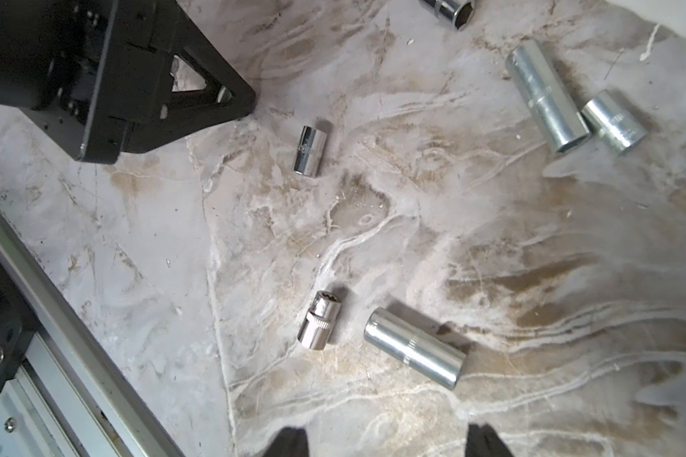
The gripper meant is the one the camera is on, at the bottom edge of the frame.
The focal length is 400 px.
So is the short socket at (323, 309) left of the fingers, or right of them? left
At what distance from the camera does the short socket at (323, 309) appear (m)? ~0.20 m
